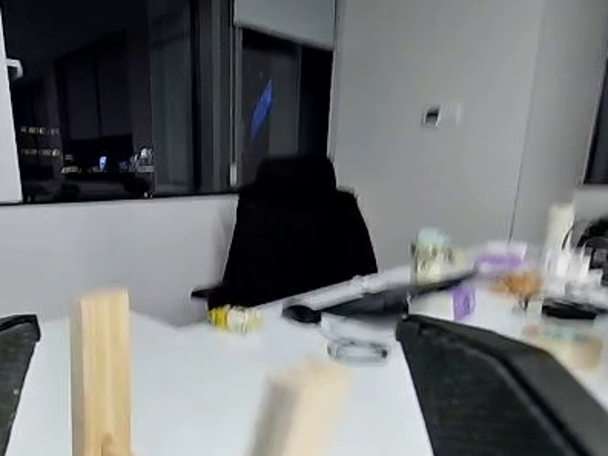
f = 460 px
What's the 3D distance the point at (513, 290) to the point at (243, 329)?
About 74.4 centimeters.

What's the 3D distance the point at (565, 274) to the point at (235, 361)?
About 105.1 centimeters.

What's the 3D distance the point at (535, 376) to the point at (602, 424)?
About 0.9 centimeters.

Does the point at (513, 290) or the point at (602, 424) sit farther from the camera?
The point at (513, 290).

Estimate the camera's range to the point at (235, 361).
About 77.0 centimeters.

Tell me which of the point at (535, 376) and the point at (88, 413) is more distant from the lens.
The point at (88, 413).

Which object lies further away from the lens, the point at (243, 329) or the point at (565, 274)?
The point at (565, 274).

